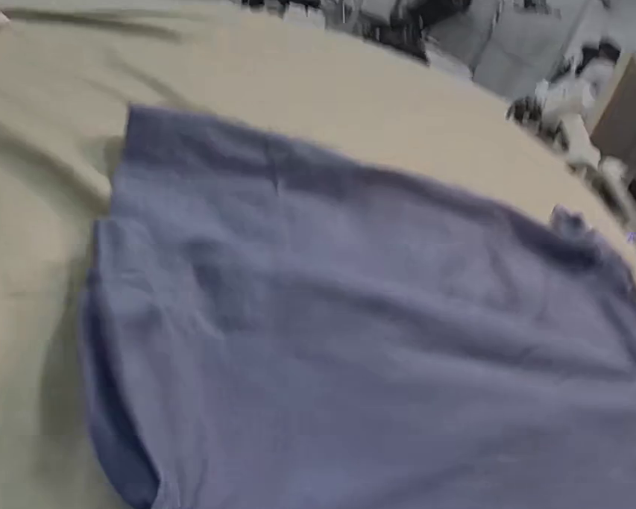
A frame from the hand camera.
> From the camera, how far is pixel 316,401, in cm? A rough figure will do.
17
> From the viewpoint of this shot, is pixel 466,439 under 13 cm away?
No.
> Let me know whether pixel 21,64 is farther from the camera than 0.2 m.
Yes.
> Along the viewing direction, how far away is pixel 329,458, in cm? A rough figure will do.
16
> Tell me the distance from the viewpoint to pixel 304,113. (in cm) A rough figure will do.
40
